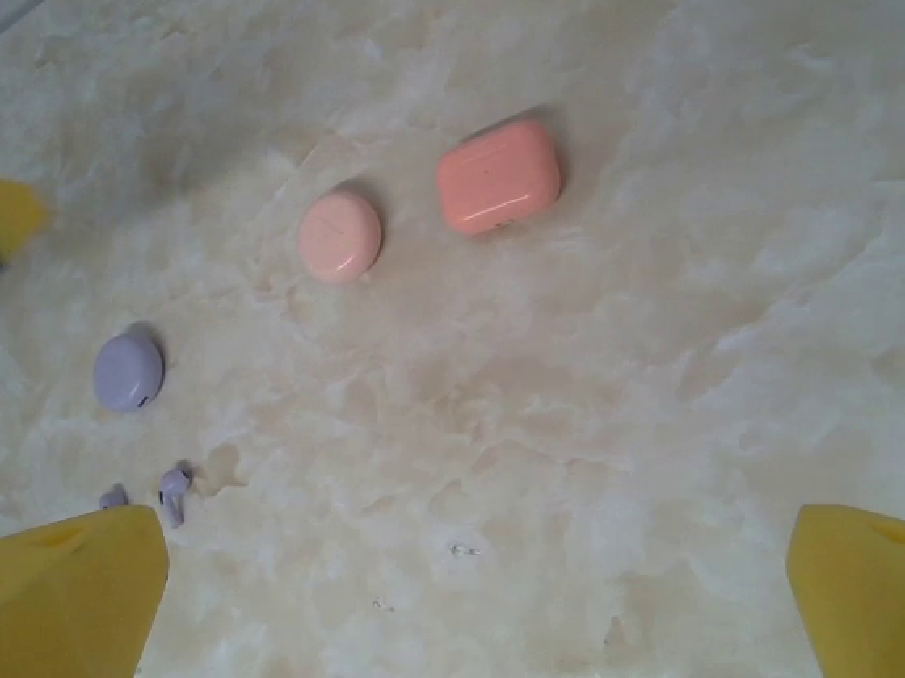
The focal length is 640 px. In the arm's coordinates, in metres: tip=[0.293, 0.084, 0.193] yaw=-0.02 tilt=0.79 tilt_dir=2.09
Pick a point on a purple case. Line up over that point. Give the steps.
Purple case: at (128, 370)
Where the gripper would land: (689, 467)
Offset right in the picture ≈ -0.322 m
Offset up in the picture ≈ 0.053 m
Picture right, in the arm's axes = (cos(yaw), sin(yaw)) = (cos(-0.02), sin(-0.02)) = (1.000, -0.020)
Picture up, in the arm's axes = (-sin(yaw), cos(yaw)) = (0.020, 1.000)
Move = offset right * picture right + offset up * picture up = -0.322 * (1.000, -0.020) + 0.053 * (0.020, 1.000) = (-0.321, 0.059) m
New position = tip + move = (0.293, 0.084) + (-0.321, 0.059) = (-0.028, 0.143) m
Length of the move = sqrt((-0.321)^2 + 0.059^2) = 0.326 m
Already lined up (within 0.02 m)? 0.326 >= 0.02, so no
